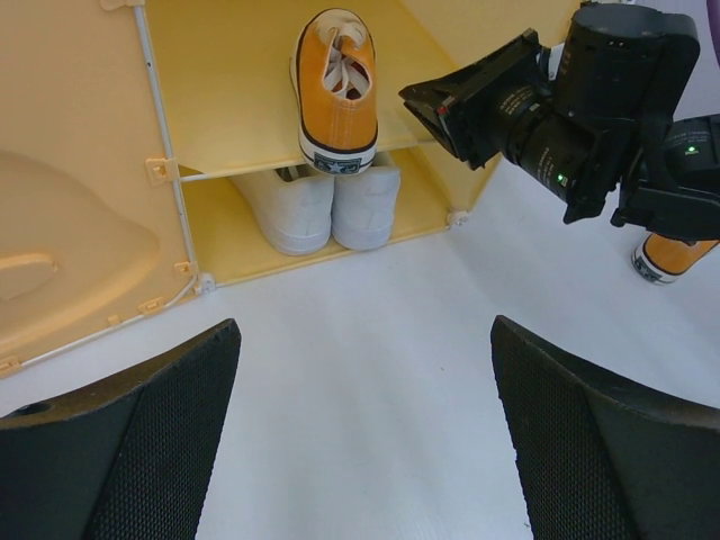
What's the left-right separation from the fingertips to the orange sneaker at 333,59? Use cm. left by 2.5 cm
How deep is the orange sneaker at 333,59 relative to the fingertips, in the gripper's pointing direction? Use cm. 28.8 cm
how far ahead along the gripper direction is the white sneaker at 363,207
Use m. 0.277 m
